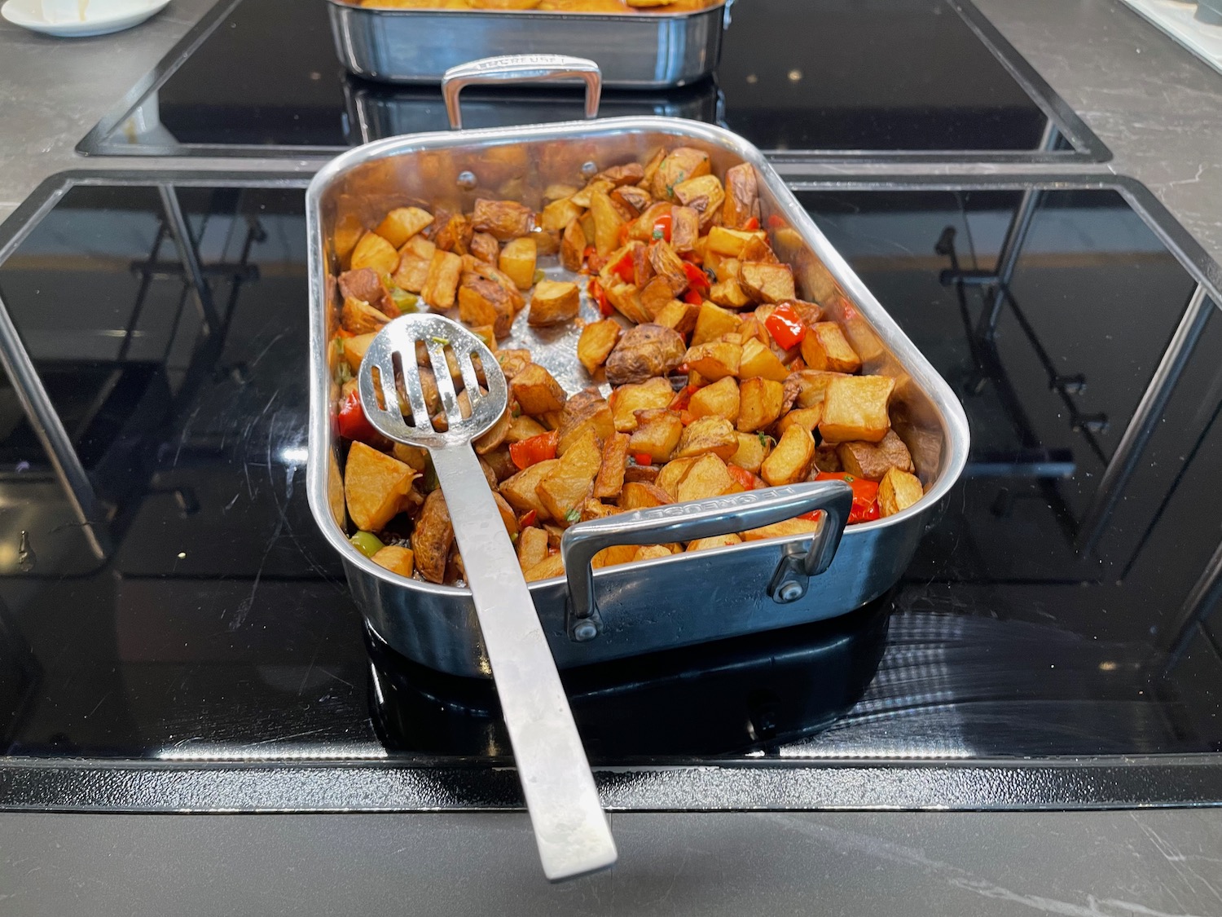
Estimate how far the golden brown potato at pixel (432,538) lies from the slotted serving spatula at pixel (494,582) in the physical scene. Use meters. approximately 0.108 metres
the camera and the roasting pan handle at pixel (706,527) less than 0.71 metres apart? yes
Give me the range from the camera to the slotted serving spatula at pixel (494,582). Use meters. approximately 0.571 metres
